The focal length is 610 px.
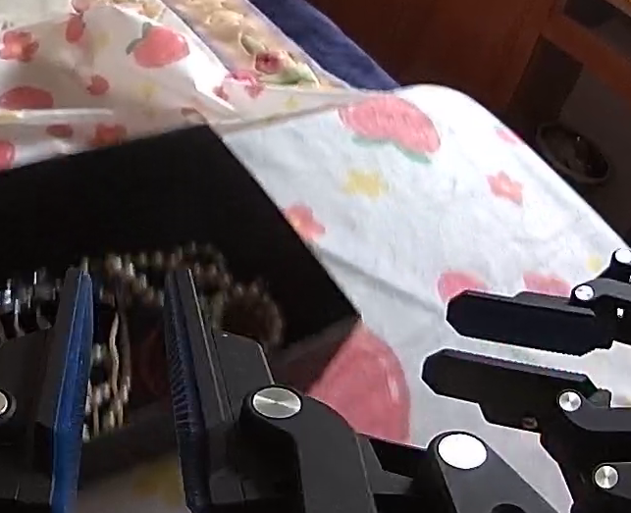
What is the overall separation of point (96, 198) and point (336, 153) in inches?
6.92

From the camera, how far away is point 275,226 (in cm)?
26.4

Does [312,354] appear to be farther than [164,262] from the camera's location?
No

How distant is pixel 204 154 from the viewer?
0.931 feet

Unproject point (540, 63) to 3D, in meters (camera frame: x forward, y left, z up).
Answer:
(1.347, -0.568, 0.424)

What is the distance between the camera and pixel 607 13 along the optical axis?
1.192m

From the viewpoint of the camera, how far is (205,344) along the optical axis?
0.095 m

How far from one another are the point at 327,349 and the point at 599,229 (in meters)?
0.289

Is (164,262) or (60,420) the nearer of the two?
(60,420)

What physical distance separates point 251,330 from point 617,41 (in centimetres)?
124.0

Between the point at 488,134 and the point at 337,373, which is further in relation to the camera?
the point at 488,134

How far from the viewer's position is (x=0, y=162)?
64.1 centimetres

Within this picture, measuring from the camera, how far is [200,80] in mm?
718

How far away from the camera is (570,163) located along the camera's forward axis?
5.028 ft

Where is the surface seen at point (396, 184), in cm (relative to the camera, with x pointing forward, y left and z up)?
(38.9, -5.3, 4.4)

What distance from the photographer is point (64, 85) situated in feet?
2.529

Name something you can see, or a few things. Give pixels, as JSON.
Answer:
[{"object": "pearl necklace", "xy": [107, 379]}]

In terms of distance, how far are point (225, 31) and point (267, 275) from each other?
824 millimetres
